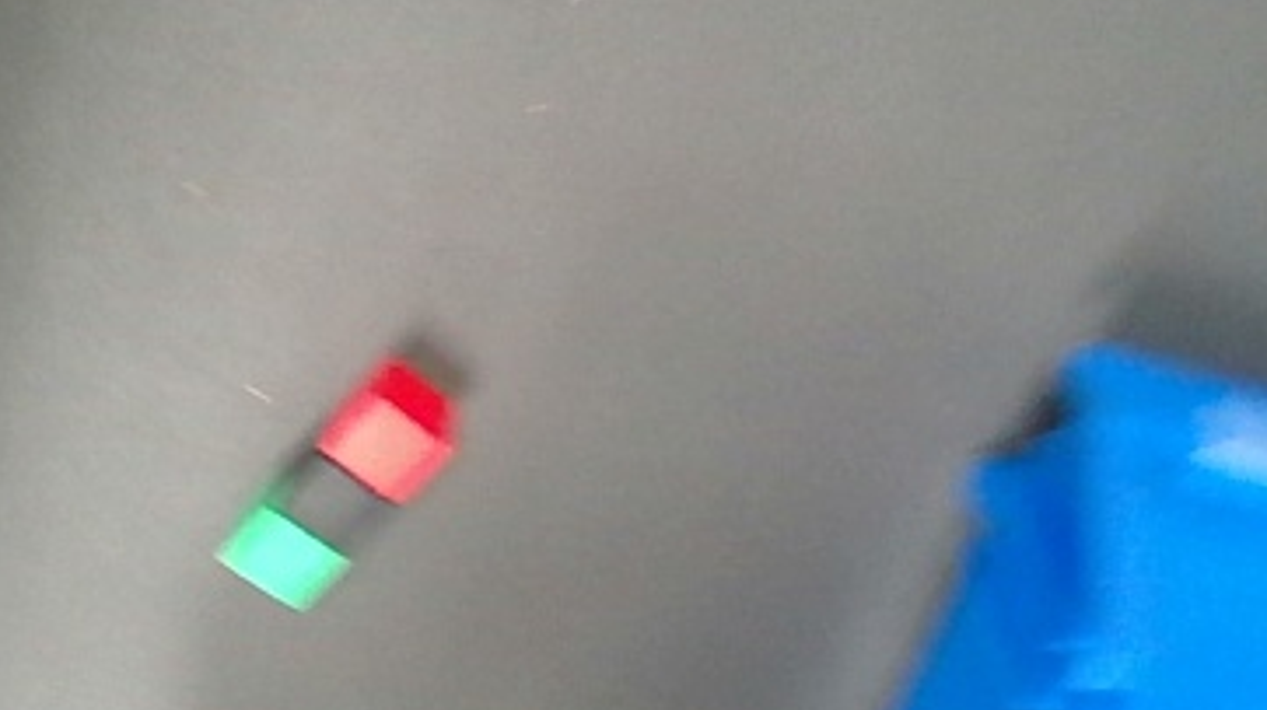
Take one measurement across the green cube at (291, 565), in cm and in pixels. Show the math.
True span ≈ 4.4 cm
Edges: (238, 529), (328, 590)
Span in the image = sqrt((328 - 238)^2 + (590 - 529)^2) = 109 px
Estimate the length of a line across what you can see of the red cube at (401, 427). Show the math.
True span ≈ 4.6 cm
Edges: (354, 474), (439, 390)
Span in the image = sqrt((439 - 354)^2 + (474 - 390)^2) = 120 px
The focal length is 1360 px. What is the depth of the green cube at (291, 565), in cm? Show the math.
Depth = focal length * true span / span in the image = 1360 * 4.4 / 109 = 54.9 cm
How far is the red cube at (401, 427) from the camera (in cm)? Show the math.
Depth = focal length * true span / span in the image = 1360 * 4.6 / 120 = 52.1 cm
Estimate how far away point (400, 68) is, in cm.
48.6
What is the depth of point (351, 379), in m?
0.54
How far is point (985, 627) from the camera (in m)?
0.50
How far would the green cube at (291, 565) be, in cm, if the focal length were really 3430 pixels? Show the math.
Depth = focal length * true span / span in the image = 3430 * 4.4 / 109 = 138.5 cm
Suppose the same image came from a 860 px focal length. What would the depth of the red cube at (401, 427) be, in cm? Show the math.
Depth = focal length * true span / span in the image = 860 * 4.6 / 120 = 33.0 cm
